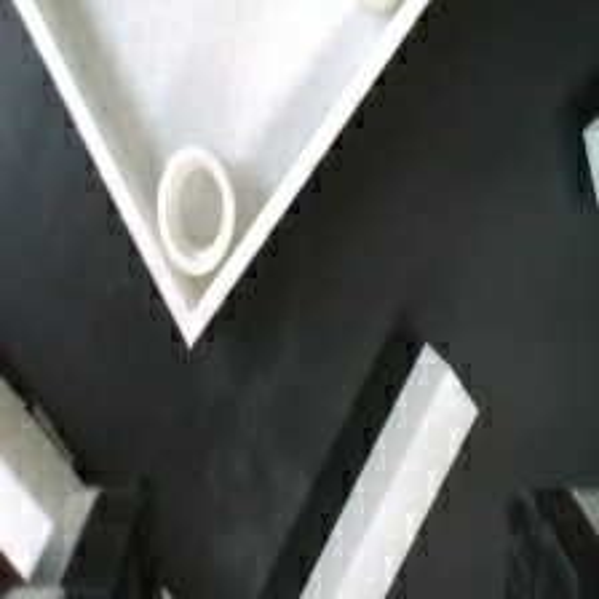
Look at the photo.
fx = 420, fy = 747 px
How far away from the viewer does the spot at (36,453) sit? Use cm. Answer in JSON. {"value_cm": 19.5}
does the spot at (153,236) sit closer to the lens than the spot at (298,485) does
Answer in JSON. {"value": true}
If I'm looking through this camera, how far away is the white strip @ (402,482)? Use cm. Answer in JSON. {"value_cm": 20.9}
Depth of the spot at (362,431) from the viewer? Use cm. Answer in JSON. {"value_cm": 23.4}
